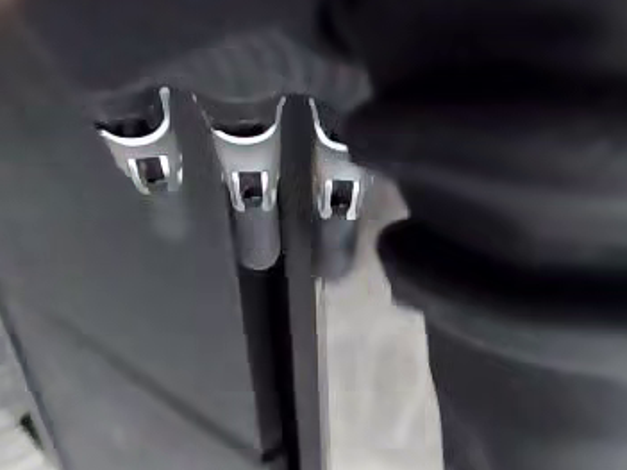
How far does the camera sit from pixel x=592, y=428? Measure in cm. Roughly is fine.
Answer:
Pixel x=592, y=428 appears at a camera distance of 6 centimeters.
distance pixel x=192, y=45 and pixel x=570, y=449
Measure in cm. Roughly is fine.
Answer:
As the crow flies, pixel x=192, y=45 to pixel x=570, y=449 is 8 centimeters.
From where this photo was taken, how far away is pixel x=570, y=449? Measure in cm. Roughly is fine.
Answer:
The range from the camera to pixel x=570, y=449 is 6 centimeters.
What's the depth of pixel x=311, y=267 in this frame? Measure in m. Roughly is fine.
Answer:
From the lens, pixel x=311, y=267 is about 0.20 meters away.
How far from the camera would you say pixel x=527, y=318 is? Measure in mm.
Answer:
The range from the camera to pixel x=527, y=318 is 59 millimeters.
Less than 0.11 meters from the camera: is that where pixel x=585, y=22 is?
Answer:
Yes.
